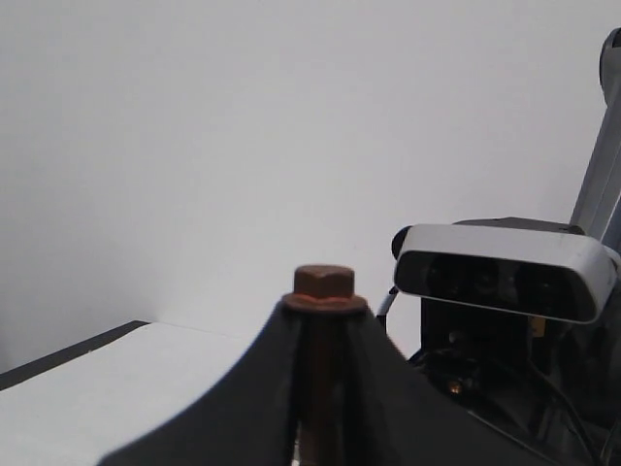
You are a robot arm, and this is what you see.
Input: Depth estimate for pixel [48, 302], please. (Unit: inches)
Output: about 37.9 inches
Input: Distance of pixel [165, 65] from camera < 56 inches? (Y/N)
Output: Y
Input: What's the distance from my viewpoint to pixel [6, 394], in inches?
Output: about 23.3 inches
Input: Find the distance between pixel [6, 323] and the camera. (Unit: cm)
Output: about 101.5 centimetres
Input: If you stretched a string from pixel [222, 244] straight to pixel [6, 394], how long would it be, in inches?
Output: about 13.7 inches
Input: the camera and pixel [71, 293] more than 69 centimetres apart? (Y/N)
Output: Y
